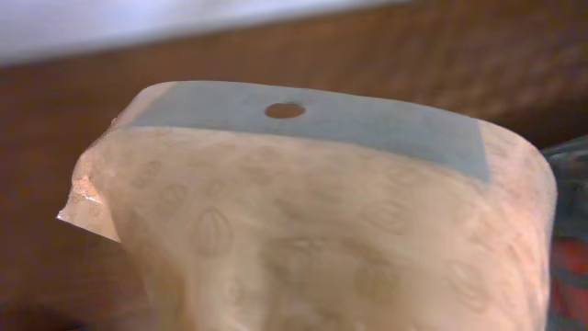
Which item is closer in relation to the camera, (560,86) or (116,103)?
(116,103)

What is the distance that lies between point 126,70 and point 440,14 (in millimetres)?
321

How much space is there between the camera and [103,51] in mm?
286

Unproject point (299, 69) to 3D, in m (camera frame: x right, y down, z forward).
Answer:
(0.005, -0.096, 0.295)

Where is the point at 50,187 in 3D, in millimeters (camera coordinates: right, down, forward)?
(-230, 20, 278)

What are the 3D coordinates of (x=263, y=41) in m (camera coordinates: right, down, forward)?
(-0.031, -0.123, 0.295)

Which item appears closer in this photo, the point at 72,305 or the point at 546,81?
the point at 72,305

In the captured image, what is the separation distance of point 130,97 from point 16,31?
121 millimetres

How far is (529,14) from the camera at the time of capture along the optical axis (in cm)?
31.0

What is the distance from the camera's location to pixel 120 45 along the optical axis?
287mm

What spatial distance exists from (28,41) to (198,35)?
0.161m

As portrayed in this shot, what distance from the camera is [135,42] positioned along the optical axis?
288mm

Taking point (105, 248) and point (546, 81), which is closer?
point (105, 248)

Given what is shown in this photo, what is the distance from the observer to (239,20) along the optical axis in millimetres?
294

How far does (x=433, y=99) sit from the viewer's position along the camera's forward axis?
0.301 metres

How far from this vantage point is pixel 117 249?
0.278 meters

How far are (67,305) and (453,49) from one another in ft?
1.478

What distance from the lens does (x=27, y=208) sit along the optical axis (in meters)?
0.276

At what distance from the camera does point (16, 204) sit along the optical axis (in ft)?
0.903

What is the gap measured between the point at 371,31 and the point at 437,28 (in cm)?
7.0

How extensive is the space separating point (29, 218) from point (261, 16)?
292mm
